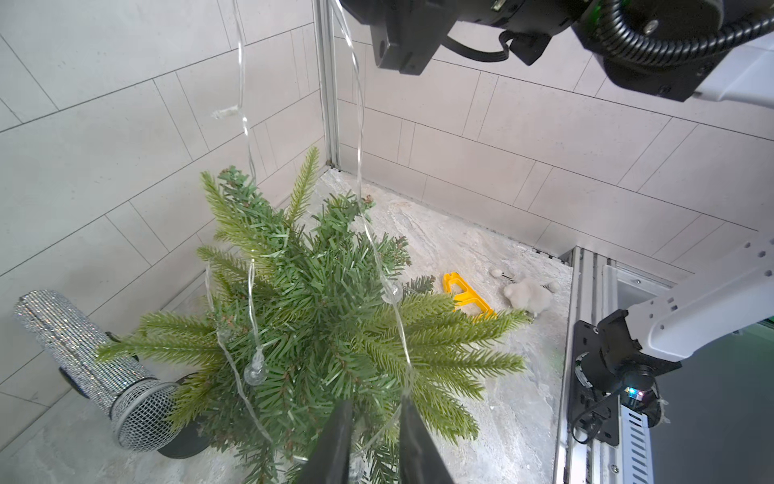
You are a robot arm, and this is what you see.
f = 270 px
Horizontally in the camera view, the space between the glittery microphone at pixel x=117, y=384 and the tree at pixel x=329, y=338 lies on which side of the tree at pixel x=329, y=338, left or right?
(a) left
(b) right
a
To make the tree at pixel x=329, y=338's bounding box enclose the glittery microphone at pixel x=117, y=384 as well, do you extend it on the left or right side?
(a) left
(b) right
a
